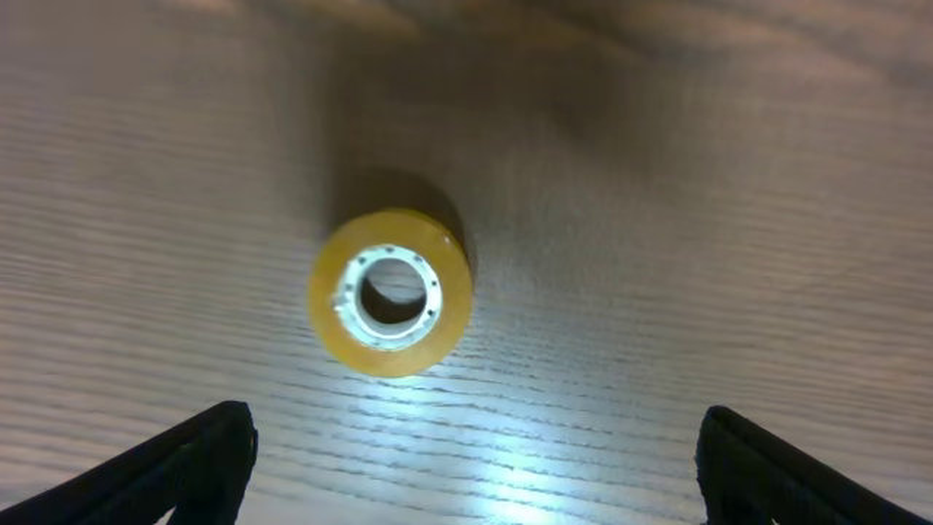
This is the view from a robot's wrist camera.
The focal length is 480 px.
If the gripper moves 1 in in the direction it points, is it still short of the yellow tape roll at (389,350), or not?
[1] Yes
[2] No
[1] Yes
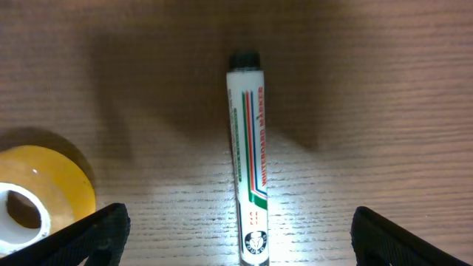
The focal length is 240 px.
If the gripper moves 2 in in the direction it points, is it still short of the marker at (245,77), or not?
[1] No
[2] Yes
[1] No
